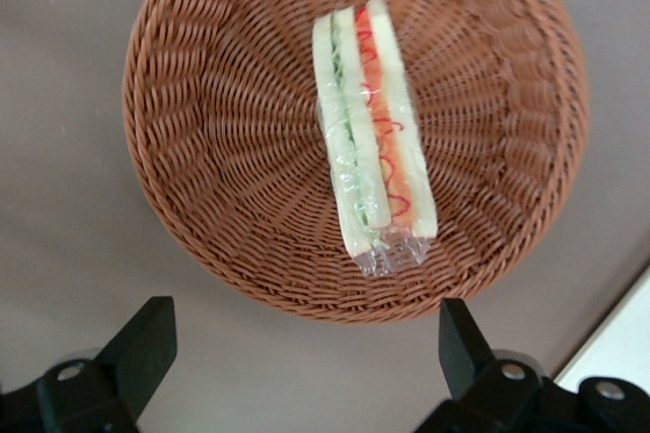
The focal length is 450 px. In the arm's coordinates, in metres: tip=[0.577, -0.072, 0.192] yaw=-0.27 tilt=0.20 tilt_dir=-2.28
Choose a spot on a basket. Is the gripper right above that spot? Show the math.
Basket: pixel (226, 132)
Spot straight below the gripper: (331, 216)
Error right in the image ≈ -0.090 m
Error up in the image ≈ 0.010 m
Image right, in the arm's axes = (cos(yaw), sin(yaw)) = (cos(-0.27), sin(-0.27)) = (0.964, -0.267)
Image up, in the arm's axes = (-sin(yaw), cos(yaw)) = (0.267, 0.964)
Move = error right × image right + error up × image up = -0.090 × (0.964, -0.267) + 0.010 × (0.267, 0.964) = (-0.084, 0.034) m
Goal = tip + move = (0.577, -0.072) + (-0.084, 0.034) = (0.493, -0.038) m
Distance to move = √((-0.084)² + 0.034²) = 0.091 m
Lined up (within 0.02 m)? 0.091 ≥ 0.02, so no
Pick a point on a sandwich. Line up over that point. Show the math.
Sandwich: pixel (370, 150)
Spot straight below the gripper: (331, 216)
Error right in the image ≈ 0.019 m
Error up in the image ≈ 0.029 m
Image right, in the arm's axes = (cos(yaw), sin(yaw)) = (cos(-0.27), sin(-0.27)) = (0.964, -0.267)
Image up, in the arm's axes = (-sin(yaw), cos(yaw)) = (0.267, 0.964)
Move = error right × image right + error up × image up = 0.019 × (0.964, -0.267) + 0.029 × (0.267, 0.964) = (0.026, 0.023) m
Goal = tip + move = (0.577, -0.072) + (0.026, 0.023) = (0.603, -0.049) m
Distance to move = √(0.026² + 0.023²) = 0.035 m
Lined up before moving (within 0.02 m)? 0.035 ≥ 0.02, so no
